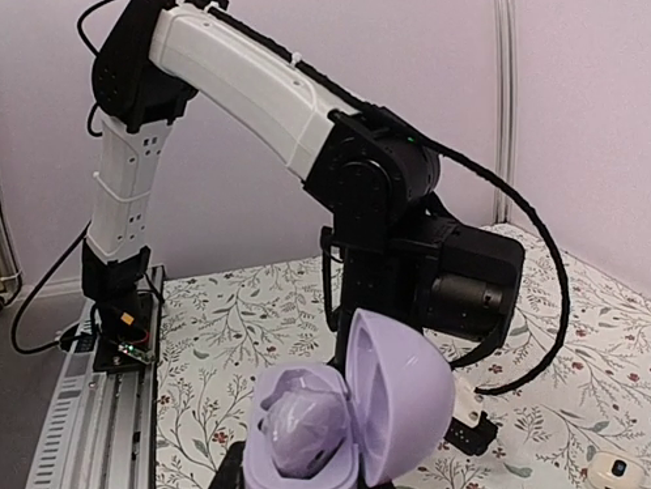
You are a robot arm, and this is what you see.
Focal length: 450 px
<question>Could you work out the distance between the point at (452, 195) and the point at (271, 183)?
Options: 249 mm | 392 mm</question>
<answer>392 mm</answer>
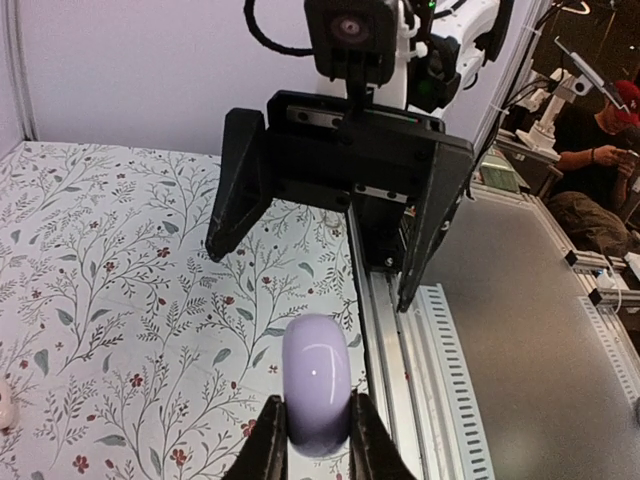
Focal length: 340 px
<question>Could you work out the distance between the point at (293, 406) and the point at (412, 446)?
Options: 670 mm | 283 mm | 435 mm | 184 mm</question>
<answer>283 mm</answer>
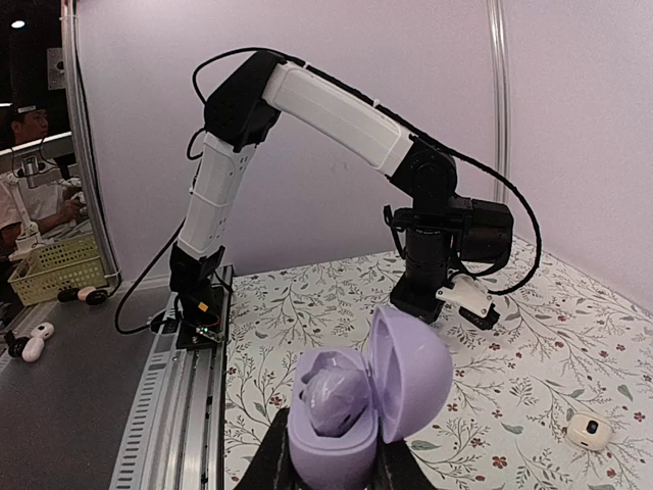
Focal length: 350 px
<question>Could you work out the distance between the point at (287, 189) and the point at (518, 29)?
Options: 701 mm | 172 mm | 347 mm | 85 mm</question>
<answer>701 mm</answer>
